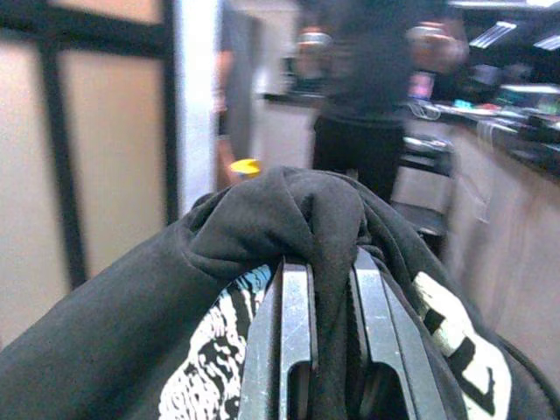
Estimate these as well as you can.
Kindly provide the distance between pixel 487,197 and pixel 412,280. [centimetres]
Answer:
About 120.0 centimetres.
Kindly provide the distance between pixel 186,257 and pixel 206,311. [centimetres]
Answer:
About 1.9 centimetres.
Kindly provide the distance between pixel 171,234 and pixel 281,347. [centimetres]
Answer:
About 7.6 centimetres.
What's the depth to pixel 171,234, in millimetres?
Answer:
About 131 millimetres.
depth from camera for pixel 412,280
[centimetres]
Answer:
About 10.8 centimetres.
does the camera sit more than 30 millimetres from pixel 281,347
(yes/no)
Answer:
Yes.
